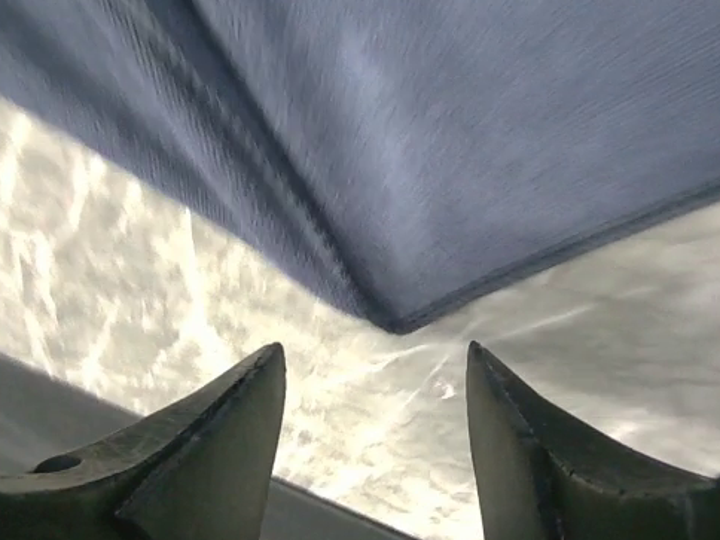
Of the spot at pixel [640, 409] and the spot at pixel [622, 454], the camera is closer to the spot at pixel [622, 454].
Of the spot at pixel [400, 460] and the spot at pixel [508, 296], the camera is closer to the spot at pixel [508, 296].
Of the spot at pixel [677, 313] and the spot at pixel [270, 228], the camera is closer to the spot at pixel [677, 313].
